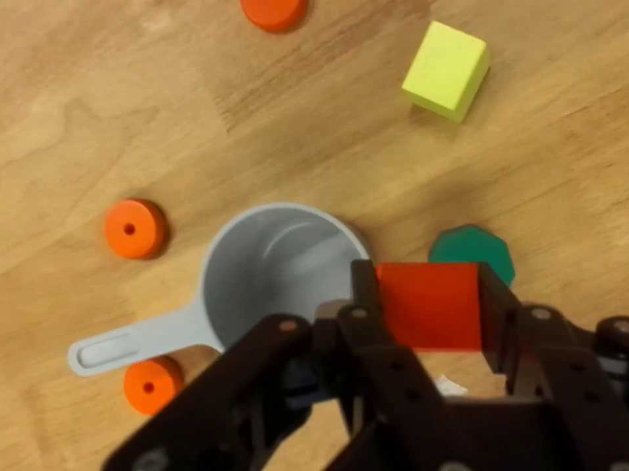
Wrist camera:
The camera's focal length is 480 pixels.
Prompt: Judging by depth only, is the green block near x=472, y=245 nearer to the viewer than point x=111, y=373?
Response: yes

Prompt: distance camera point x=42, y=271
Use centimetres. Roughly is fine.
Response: 32 centimetres

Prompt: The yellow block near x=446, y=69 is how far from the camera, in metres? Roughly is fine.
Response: 0.23 metres

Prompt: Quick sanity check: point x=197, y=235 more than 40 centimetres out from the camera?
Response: no

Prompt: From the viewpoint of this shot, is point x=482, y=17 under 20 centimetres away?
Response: no

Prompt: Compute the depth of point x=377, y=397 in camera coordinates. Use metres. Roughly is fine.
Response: 0.09 metres

